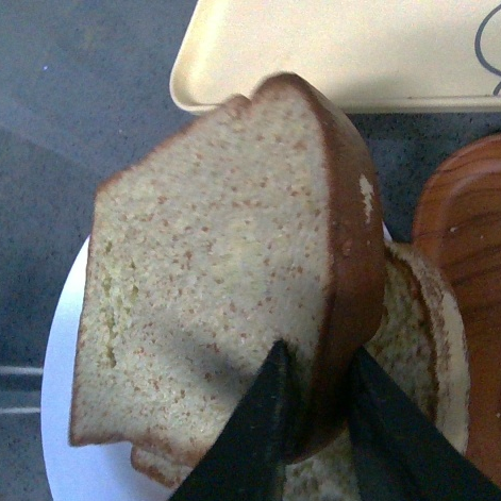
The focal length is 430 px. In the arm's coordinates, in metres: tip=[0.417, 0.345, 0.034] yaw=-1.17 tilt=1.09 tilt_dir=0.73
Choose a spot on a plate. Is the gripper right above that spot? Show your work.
Plate: at (94, 478)
Going straight down, the gripper lands at: (317, 355)
Gap right in the image ≈ -0.144 m
Gap up in the image ≈ -0.029 m
Image right, in the arm's axes = (cos(yaw), sin(yaw)) = (cos(-1.17), sin(-1.17)) = (0.390, -0.921)
Image up, in the arm's axes = (-sin(yaw), cos(yaw)) = (0.921, 0.390)
Move = gap right · image right + gap up · image up = -0.144 · (0.390, -0.921) + (-0.029) · (0.921, 0.390) = (-0.083, 0.121) m
Goal = tip + move = (0.417, 0.345) + (-0.083, 0.121) = (0.334, 0.466) m
Length of the move = √((-0.083)² + 0.121²) = 0.147 m
Lined up (within 0.02 m)? 0.147 ≥ 0.02, so no
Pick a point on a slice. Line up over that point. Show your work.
Slice: at (237, 241)
Going straight down, the gripper lands at: (317, 355)
Gap right in the image ≈ -0.018 m
Gap up in the image ≈ 0.029 m
Image right, in the arm's axes = (cos(yaw), sin(yaw)) = (cos(-1.17), sin(-1.17)) = (0.390, -0.921)
Image up, in the arm's axes = (-sin(yaw), cos(yaw)) = (0.921, 0.390)
Move = gap right · image right + gap up · image up = -0.018 · (0.390, -0.921) + 0.029 · (0.921, 0.390) = (0.020, 0.028) m
Goal = tip + move = (0.417, 0.345) + (0.020, 0.028) = (0.437, 0.373) m
Length of the move = √(0.020² + 0.028²) = 0.034 m
Lined up before moving (within 0.02 m)? 0.034 ≥ 0.02, so no
